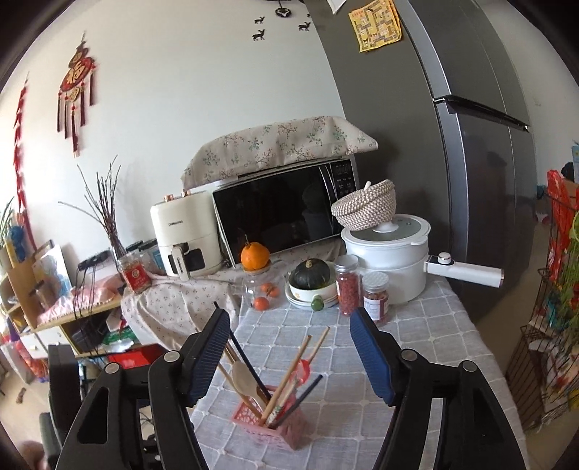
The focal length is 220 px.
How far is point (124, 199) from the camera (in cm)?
80.1
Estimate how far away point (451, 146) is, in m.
0.42
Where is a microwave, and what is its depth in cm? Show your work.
Position in the image: (278, 208)
Endpoints: (277, 168), (300, 245)
Size in pixels = √((300 − 277)² + (245 − 168)²) = 80 px
True size ≈ 25.3 cm
Depth = focal length × true size / size in pixels = 220 × 25.3 / 80 = 69.6 cm
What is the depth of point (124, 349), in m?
0.70
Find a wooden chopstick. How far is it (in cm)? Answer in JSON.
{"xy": [268, 410], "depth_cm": 22.9}
